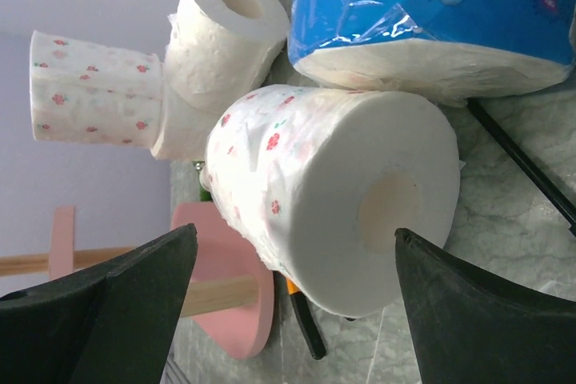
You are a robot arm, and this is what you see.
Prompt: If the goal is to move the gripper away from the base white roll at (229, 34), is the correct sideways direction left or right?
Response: right

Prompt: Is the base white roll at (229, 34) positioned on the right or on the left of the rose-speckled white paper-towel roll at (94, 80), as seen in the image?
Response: right

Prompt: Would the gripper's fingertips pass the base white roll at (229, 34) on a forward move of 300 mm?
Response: Yes.

